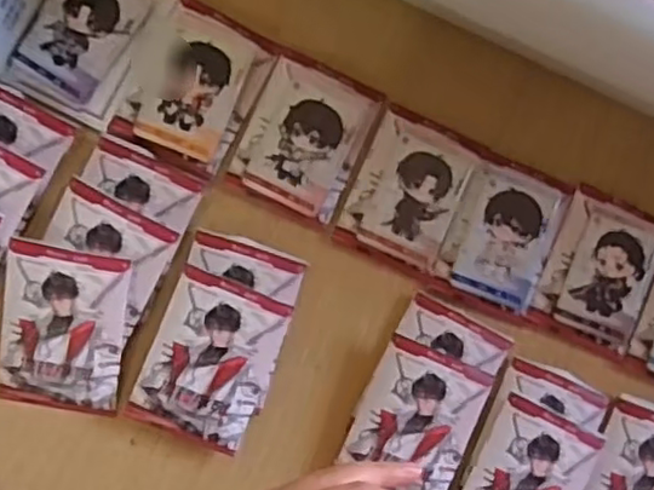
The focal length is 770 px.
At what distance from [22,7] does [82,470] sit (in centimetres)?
29.2

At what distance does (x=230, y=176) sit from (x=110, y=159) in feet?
0.25

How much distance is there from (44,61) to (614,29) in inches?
13.89

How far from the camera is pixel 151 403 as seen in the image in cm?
49.0

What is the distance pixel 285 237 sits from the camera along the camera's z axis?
1.703 feet

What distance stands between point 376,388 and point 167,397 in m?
0.13

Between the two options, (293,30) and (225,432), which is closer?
(225,432)

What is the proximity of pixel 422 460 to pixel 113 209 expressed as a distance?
0.814 feet

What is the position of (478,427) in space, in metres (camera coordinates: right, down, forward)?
(0.099, 0.119, 0.485)

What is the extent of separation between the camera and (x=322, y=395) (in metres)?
0.51

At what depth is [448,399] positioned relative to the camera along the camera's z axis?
482 millimetres

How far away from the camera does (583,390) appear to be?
1.634 ft

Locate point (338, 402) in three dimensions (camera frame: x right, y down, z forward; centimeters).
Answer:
(0.8, 10.5, 50.7)

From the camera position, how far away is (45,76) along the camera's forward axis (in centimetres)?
53.2

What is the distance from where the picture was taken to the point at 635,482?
19.01 inches

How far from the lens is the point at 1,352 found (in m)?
0.51

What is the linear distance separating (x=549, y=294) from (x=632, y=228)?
0.239ft

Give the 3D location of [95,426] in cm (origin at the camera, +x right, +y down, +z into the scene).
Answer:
(-14.8, 11.8, 50.6)

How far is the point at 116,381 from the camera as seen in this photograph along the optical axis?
50.3 centimetres
